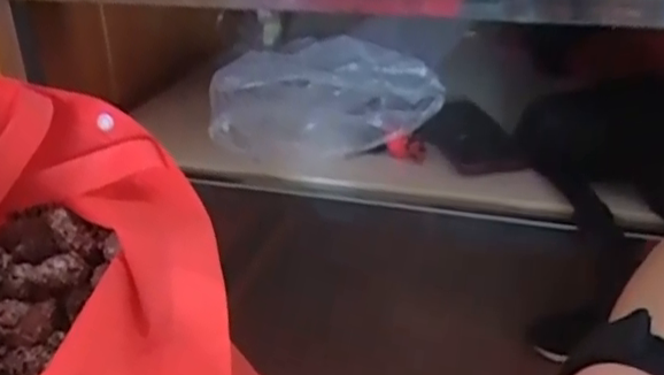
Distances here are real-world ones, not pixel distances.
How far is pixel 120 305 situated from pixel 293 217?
1.161 feet

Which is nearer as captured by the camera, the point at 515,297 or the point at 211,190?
the point at 211,190

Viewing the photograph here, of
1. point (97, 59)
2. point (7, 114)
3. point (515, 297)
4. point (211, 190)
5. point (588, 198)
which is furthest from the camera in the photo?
point (97, 59)

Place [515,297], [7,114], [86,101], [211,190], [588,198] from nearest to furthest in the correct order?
1. [7,114]
2. [86,101]
3. [588,198]
4. [211,190]
5. [515,297]

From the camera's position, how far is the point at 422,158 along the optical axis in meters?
0.724

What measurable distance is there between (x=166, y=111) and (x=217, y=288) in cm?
63.0

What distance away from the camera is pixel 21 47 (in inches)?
28.35

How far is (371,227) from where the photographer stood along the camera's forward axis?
2.226 feet

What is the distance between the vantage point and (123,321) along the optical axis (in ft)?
1.202

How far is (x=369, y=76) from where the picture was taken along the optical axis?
0.721 metres

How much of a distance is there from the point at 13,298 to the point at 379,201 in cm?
33.5

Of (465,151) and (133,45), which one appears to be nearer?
(465,151)

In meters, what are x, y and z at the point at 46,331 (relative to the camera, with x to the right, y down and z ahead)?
(-0.176, 0.089, 0.436)

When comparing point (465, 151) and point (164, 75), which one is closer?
point (465, 151)

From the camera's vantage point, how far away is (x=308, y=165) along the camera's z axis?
70.9 centimetres

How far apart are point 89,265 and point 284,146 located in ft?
0.946

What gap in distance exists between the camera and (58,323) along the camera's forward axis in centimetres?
44.2

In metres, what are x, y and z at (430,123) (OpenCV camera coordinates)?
(0.098, -0.064, 0.707)

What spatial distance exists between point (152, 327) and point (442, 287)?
0.485m

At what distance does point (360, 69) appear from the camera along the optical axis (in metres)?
0.716

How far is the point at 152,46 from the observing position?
892 millimetres

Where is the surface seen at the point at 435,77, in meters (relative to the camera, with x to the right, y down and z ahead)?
(0.107, -0.113, 0.726)

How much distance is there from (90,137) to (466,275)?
439mm
